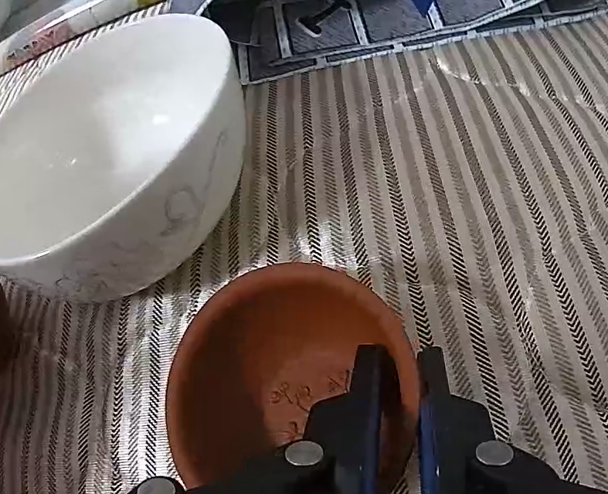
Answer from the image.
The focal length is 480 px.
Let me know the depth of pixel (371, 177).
18.5cm
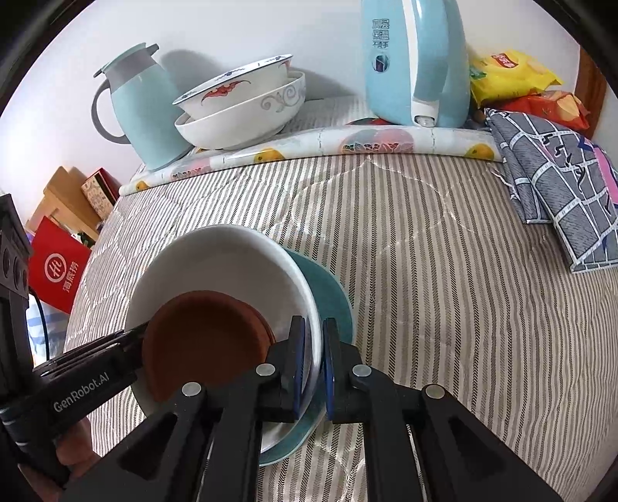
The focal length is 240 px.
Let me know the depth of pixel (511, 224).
16.9cm
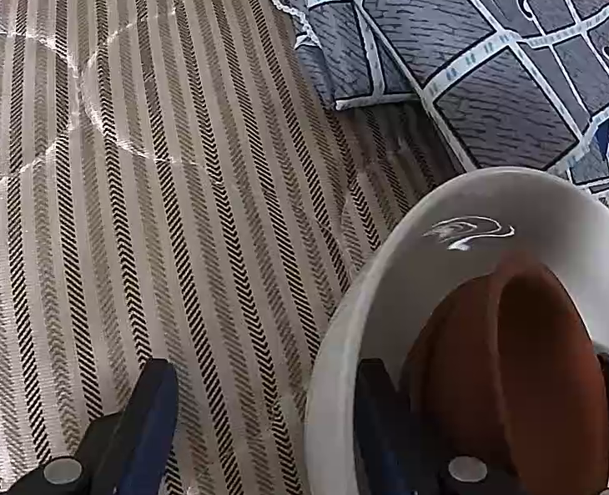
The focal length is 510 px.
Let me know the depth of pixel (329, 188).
17.3cm
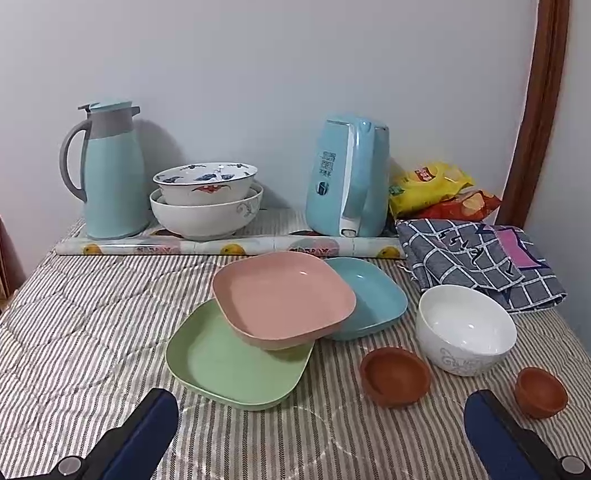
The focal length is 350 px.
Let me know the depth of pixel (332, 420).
28.7cm
